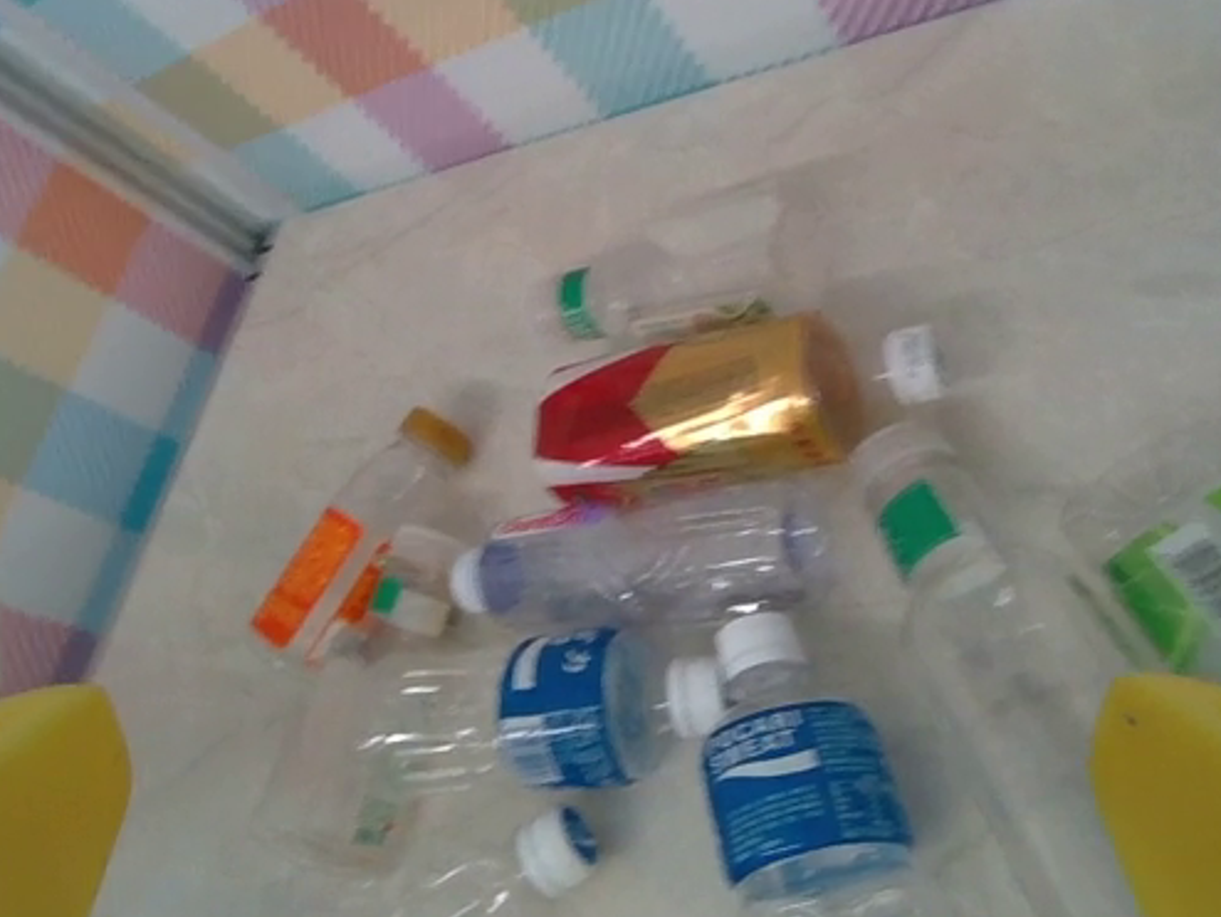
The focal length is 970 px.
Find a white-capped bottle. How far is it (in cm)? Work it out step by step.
Position in the image: (703, 557)
Edges: (632, 510), (645, 621)
Size in pixels = sqrt((645 - 632)**2 + (621 - 510)**2) = 112 px
Real size ~ 5.0 cm
Distance from the camera = focal length * real size / size in pixels = 970 * 5.0 / 112 = 43.3 cm
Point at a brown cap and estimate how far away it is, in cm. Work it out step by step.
Position in the image: (421, 423)
Edges: (405, 415), (471, 455)
Size in pixels = sqrt((471 - 405)**2 + (455 - 415)**2) = 77 px
Real size ~ 4.4 cm
Distance from the camera = focal length * real size / size in pixels = 970 * 4.4 / 77 = 55.4 cm
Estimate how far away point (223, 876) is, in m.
0.53
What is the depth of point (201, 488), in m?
0.74
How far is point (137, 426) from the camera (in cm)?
84.6
